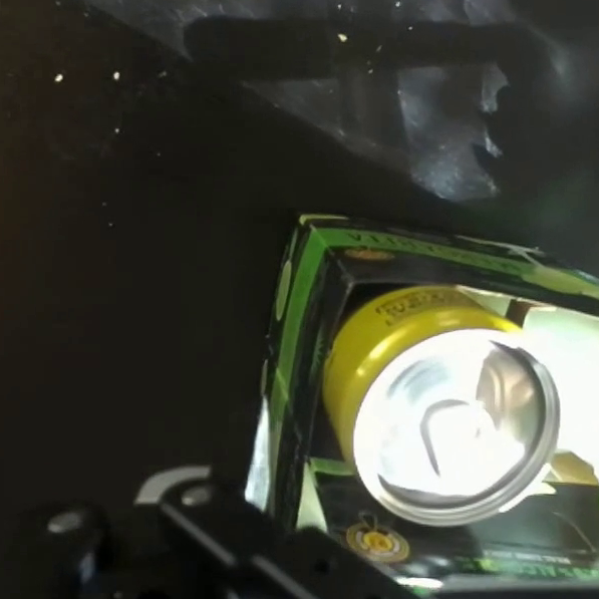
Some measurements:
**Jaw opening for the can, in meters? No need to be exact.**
0.05

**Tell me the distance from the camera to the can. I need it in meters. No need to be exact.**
0.18

